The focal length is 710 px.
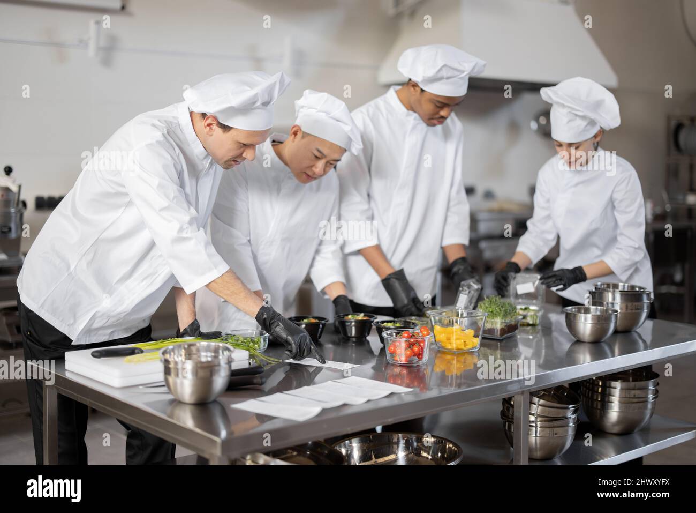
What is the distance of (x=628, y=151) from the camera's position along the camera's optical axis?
23.7ft

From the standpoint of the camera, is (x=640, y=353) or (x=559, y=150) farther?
(x=559, y=150)

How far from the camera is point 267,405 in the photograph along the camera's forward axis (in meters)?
1.60

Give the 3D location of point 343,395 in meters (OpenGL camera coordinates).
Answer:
(-0.01, -0.33, -1.67)

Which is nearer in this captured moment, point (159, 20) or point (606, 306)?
point (606, 306)

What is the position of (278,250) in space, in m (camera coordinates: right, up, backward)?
(-0.26, 0.02, -2.61)

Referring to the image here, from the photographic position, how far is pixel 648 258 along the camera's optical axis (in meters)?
3.13

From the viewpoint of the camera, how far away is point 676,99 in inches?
296

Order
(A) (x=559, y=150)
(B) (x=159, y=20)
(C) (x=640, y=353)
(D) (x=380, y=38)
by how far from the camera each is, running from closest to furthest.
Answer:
(C) (x=640, y=353) < (A) (x=559, y=150) < (B) (x=159, y=20) < (D) (x=380, y=38)

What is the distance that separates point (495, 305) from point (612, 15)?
222 inches

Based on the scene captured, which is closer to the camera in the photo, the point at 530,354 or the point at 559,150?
the point at 530,354

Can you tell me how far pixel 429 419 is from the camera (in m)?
2.57

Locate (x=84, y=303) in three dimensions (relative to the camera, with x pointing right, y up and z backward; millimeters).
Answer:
(-769, -136, -2074)

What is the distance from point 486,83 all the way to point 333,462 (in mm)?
4372

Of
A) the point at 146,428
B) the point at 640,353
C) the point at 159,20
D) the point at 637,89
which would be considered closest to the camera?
the point at 146,428

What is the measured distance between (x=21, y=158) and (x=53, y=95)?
1.41 feet

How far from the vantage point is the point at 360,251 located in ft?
9.50

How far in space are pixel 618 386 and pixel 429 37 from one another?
367 cm

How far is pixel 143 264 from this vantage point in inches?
81.4

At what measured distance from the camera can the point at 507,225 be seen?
5.80m

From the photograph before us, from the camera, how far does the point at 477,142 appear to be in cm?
626

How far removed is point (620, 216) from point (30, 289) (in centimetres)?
229

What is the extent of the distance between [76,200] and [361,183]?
1193 millimetres
